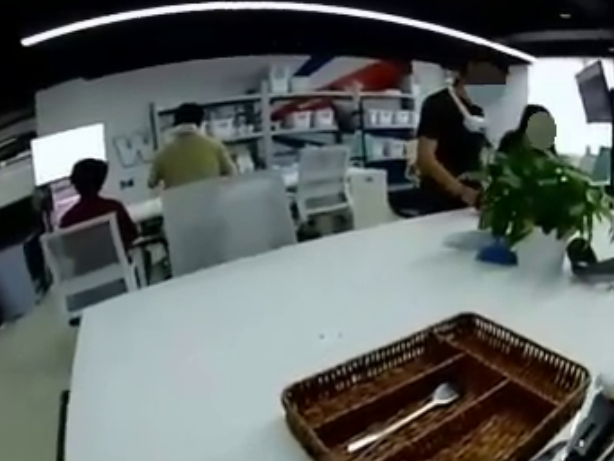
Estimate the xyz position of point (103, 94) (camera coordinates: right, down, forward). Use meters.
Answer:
(-3.044, -2.152, 4.858)

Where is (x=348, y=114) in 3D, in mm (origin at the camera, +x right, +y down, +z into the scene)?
(422, -1306, 4095)

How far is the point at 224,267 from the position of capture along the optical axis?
113.2cm

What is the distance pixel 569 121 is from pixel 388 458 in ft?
19.46

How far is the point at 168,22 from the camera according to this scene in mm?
4332

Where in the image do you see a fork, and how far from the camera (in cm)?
(398, 418), 43.0 cm

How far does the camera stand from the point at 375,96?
574.7 centimetres

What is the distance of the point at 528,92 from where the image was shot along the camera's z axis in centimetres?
513.3

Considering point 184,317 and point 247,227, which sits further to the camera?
point 247,227

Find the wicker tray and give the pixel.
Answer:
(436,420)

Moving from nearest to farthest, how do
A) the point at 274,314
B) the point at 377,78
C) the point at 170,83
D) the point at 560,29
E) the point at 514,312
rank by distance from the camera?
the point at 514,312 → the point at 274,314 → the point at 560,29 → the point at 170,83 → the point at 377,78

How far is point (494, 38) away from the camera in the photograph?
15.712ft

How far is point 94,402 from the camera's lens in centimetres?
53.4

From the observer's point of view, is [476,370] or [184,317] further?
[184,317]

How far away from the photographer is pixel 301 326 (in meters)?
0.71

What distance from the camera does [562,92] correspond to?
4.55m

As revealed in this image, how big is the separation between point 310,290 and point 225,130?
4.94 metres

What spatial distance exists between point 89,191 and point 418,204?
1962 millimetres

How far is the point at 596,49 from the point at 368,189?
4311 mm
